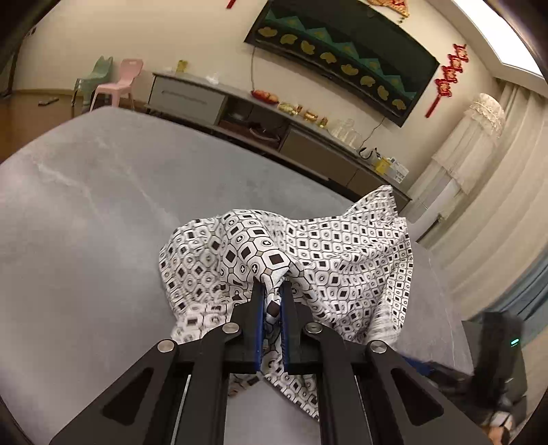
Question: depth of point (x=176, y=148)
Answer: 38.6 cm

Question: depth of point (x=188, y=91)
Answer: 129.2 cm

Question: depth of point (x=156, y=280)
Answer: 20.4 cm

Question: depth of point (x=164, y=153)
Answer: 35.8 cm

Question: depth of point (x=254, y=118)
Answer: 152.4 cm

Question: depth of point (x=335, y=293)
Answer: 17.6 cm

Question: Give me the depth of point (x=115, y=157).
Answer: 29.1 cm

